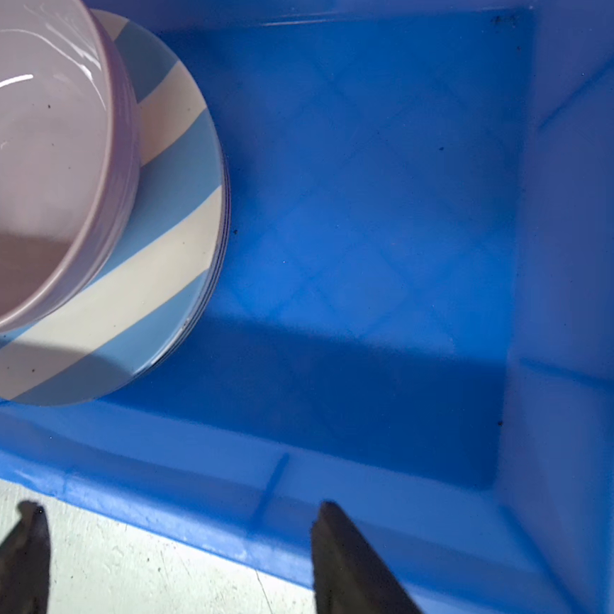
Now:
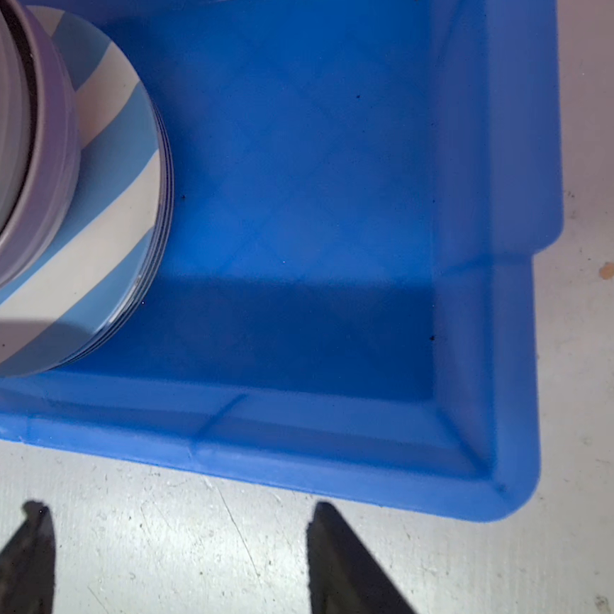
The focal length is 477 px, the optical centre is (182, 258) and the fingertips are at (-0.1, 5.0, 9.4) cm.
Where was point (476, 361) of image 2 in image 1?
[581, 489]
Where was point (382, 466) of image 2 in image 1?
[467, 598]
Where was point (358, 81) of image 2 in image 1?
[442, 131]
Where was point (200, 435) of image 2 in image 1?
[255, 523]
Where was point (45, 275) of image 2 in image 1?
[86, 301]
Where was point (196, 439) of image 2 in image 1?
[252, 528]
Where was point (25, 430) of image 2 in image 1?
[60, 485]
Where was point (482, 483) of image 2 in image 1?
out of view
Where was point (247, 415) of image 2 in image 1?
[299, 494]
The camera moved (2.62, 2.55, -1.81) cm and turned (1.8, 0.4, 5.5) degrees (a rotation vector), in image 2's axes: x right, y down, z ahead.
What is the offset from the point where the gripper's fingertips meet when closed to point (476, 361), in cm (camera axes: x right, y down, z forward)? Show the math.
In image 1: (581, 489)
Lens distortion: small
Without the rotation = (581, 489) rotated by (-1.8, -0.4, -5.5) degrees = (602, 467)
Shift in x = 602 - 476 = 126 px
Pixels from centre = 602 - 182 = 420 px
Depth = (focal length · move right - pixels from centre · move ahead) / shift = (477 · 2.62 - 420 · (-1.81)) / 126 = (1249.74 - (-760.2)) / 126 = 2009.94 / 126 = 16.0 cm
Right of the camera ≈ 9.9 cm
Down from the camera ≈ 3.2 cm
Offset = (right, down, depth) - fingertips = (9.9, 3.2, 16.0) - (-0.1, 5.0, 9.4) = (10.0, -1.8, 6.6) cm
Between the fingers? no
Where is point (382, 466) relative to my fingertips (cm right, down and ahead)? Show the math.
In image 1: (467, 598)
Lens distortion: small
Without the rotation = (467, 598) rotated by (-1.8, -0.4, -5.5) degrees = (501, 590)
Shift in y = 590 - 466 = 124 px
Pixels from centre = 590 - 258 = 332 px
Depth = (focal length · move down - pixels from centre · move ahead) / shift = (477 · 2.55 - 332 · (-1.81)) / 124 = (1216.35 - (-600.92)) / 124 = 1817.27 / 124 = 14.7 cm
Right of the camera ≈ 6.2 cm
Down from the camera ≈ 6.0 cm
Offset = (right, down, depth) - fingertips = (6.2, 6.0, 14.7) - (-0.1, 5.0, 9.4) = (6.3, 1.0, 5.3) cm
Between the fingers? no
